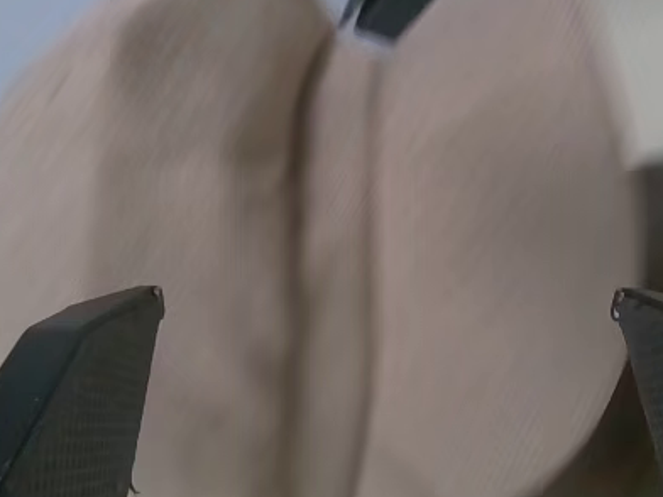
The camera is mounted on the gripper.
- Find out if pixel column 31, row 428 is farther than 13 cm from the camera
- no
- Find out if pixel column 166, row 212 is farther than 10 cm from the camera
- yes
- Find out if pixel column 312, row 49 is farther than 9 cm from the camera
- yes
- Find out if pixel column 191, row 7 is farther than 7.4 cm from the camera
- yes
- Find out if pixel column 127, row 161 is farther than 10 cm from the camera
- yes
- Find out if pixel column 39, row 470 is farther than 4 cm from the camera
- yes
